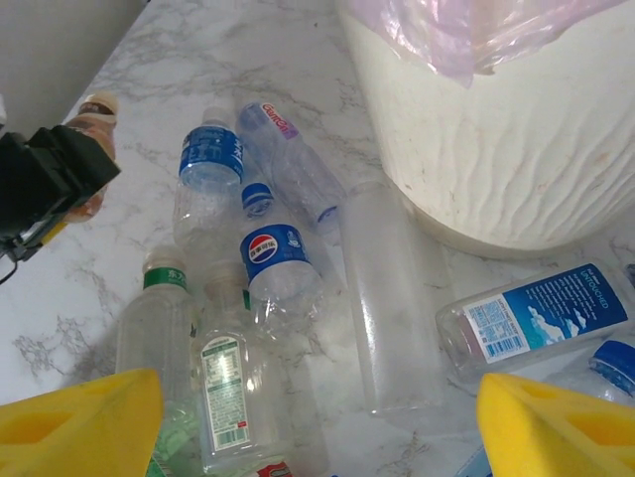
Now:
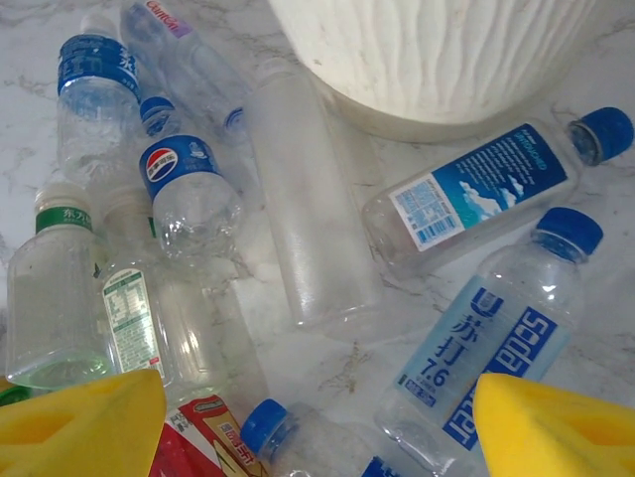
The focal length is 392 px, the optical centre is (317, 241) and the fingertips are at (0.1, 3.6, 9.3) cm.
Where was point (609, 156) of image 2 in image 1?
out of view
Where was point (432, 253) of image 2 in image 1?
[498, 365]
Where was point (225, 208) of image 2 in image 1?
[313, 294]
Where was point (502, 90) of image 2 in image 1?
[567, 232]
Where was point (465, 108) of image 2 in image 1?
[532, 241]
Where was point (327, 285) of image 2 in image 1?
[398, 377]
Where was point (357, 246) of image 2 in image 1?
[427, 346]
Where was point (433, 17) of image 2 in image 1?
[520, 186]
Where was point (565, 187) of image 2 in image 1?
[624, 325]
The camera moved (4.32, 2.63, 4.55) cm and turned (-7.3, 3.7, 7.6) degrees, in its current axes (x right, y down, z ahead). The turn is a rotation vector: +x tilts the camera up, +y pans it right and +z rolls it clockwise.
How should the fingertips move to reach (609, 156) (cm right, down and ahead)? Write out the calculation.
Same point in image 1: out of view, so can't triangulate
Depth by eye ~ 23.1 cm
Right of the camera ~ 17.5 cm
Down from the camera ~ -5.1 cm
Offset = (right, down, depth) - fingertips = (17.5, -5.1, 23.1) - (0.1, 3.6, 9.3) = (17.4, -8.7, 13.8) cm
If I closed now, would that point be between the fingertips? no
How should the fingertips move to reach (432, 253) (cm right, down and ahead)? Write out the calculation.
Same point in image 1: (498, 365)
Lens distortion: small
Corrected for the turn = (498, 365) rotated by (7.3, -3.7, -7.6) degrees = (474, 288)
Disparity in x = 474 - 432 = 42 px
Pixels from centre = 474 - 317 = 157 px
Depth = (focal length * move right - pixels from centre * move ahead) / disparity = (392 * 4.32 - 157 * 4.55) / 42 = (1693.44 - 714.35) / 42 = 979.09 / 42 = 23.3 cm
Right of the camera = (x - centre x) * depth / focal length = (432 - 317) * 23.3 / 392 = 6.8 cm
Down from the camera = (y - centre y) * depth / focal length = (253 - 241) * 23.3 / 392 = 0.7 cm
Offset = (right, down, depth) - fingertips = (6.8, 0.7, 23.3) - (0.1, 3.6, 9.3) = (6.7, -2.9, 14.0) cm
If I closed now, would that point be between the fingertips? no
